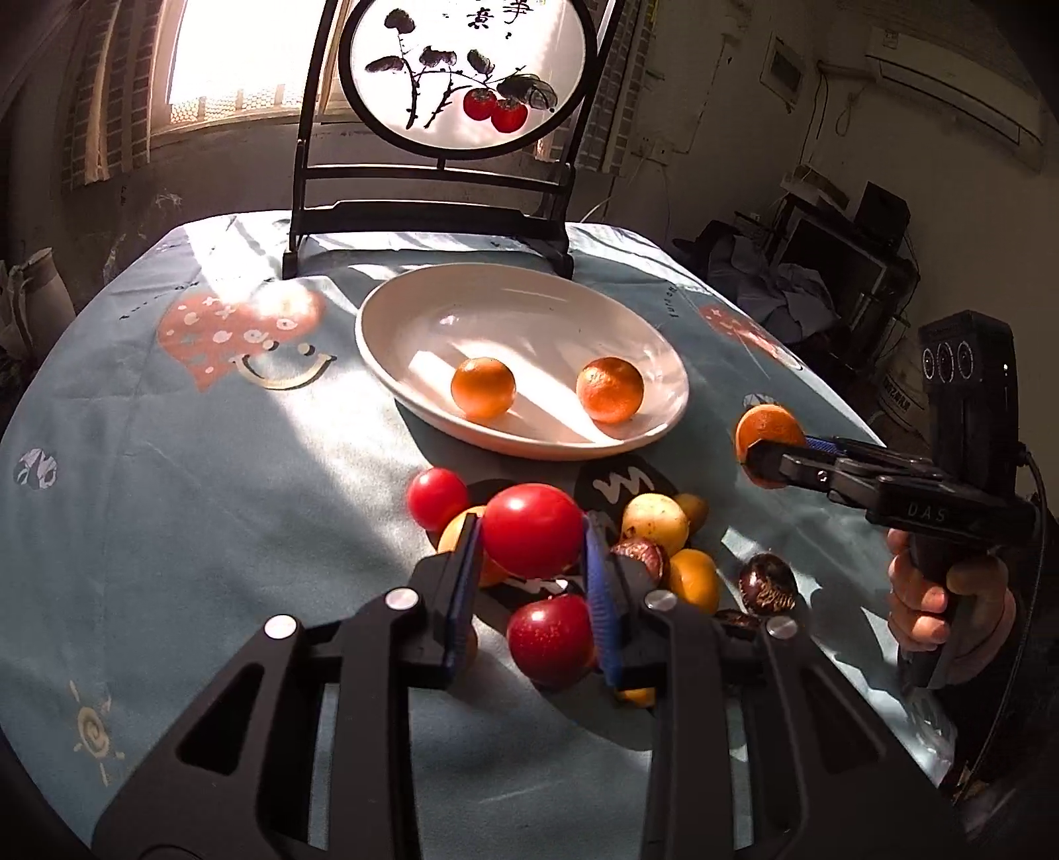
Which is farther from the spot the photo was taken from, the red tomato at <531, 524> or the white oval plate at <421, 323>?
white oval plate
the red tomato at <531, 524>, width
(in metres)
0.029
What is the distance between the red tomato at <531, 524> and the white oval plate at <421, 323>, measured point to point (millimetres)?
253
